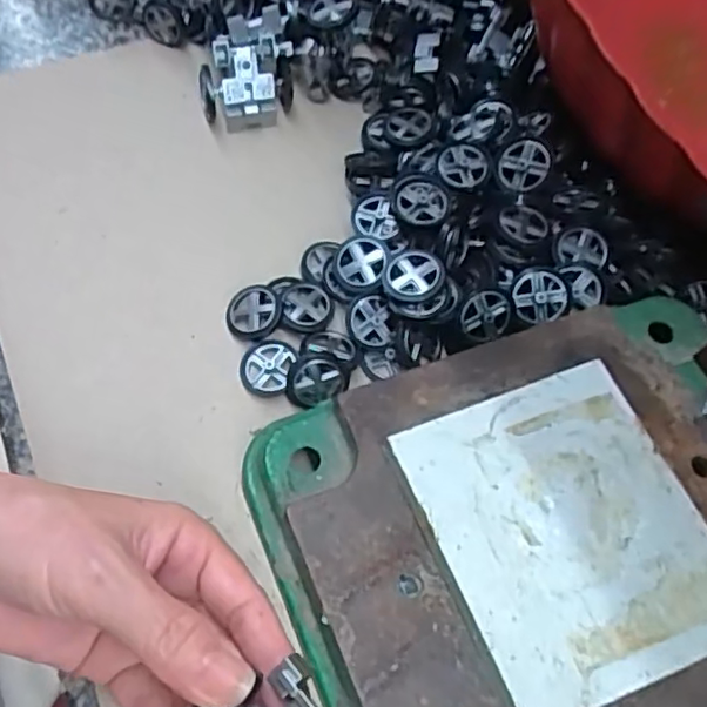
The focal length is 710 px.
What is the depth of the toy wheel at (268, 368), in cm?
32.9
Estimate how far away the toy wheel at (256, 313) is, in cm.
33.8
